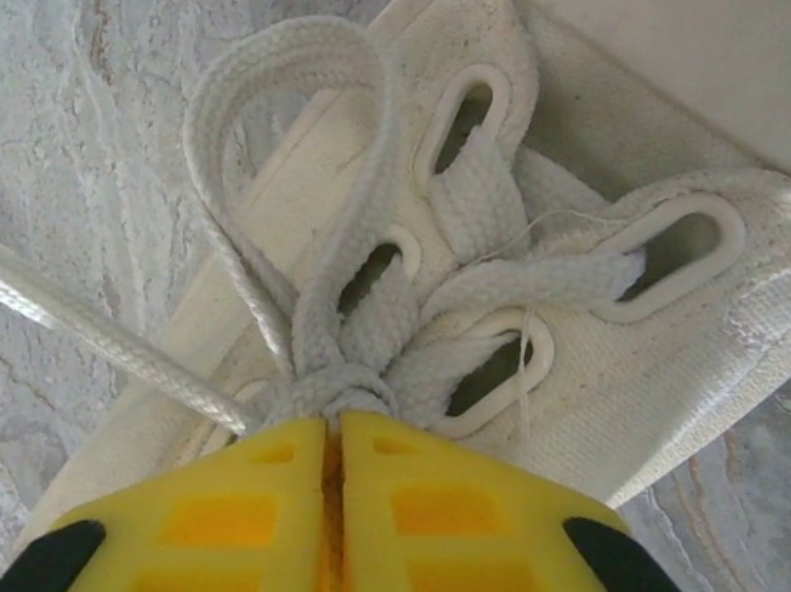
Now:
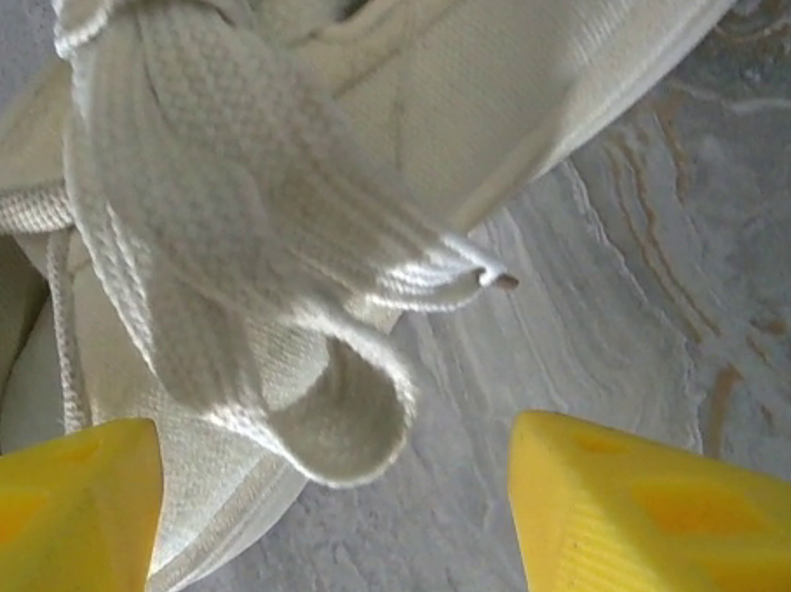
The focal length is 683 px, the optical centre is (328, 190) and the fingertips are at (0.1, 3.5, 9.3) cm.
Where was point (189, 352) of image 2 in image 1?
out of view
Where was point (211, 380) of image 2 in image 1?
out of view
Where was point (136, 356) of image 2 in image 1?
out of view
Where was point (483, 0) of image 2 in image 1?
[585, 415]
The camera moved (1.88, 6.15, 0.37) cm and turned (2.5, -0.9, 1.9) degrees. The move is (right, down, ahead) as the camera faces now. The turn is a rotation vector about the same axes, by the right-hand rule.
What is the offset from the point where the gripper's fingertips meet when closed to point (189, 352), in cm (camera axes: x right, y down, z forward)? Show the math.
In image 1: out of view, so can't triangulate
Depth ≈ 8.2 cm
Right of the camera = (x - centre x) × depth / focal length = (189 - 328) × 8.2 / 683 = -1.7 cm
Down from the camera = (y - centre y) × depth / focal length = (352 - 190) × 8.2 / 683 = 1.9 cm
From the fingertips = (right, down, depth) - fingertips = (-1.7, 1.9, 8.2) - (0.1, 3.5, 9.3) = (-1.8, -1.6, -1.1) cm
Between the fingers? no
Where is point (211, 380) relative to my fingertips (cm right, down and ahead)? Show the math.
In image 1: out of view, so can't triangulate
Depth ≈ 8.3 cm
Right of the camera = (x - centre x) × depth / focal length = (211 - 328) × 8.3 / 683 = -1.4 cm
Down from the camera = (y - centre y) × depth / focal length = (380 - 190) × 8.3 / 683 = 2.3 cm
From the fingertips = (right, down, depth) - fingertips = (-1.4, 2.3, 8.3) - (0.1, 3.5, 9.3) = (-1.5, -1.2, -1.0) cm
Between the fingers? maybe
